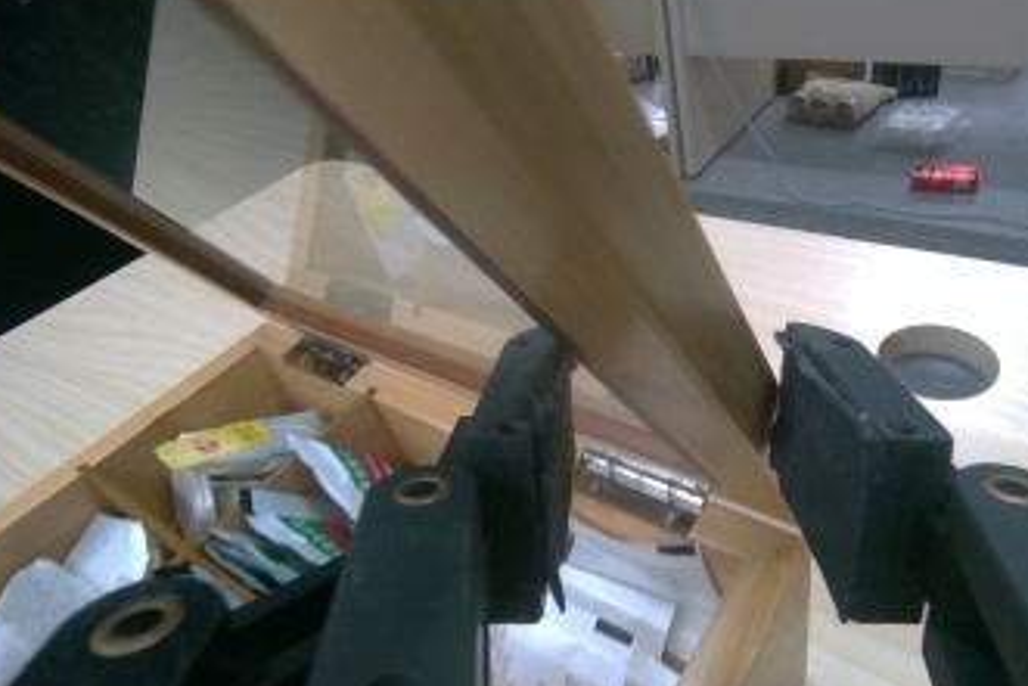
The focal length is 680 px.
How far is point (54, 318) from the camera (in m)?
0.455
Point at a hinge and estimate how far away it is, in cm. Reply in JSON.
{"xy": [653, 491], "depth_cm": 17.9}
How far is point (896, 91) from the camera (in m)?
1.885
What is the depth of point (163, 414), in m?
0.238
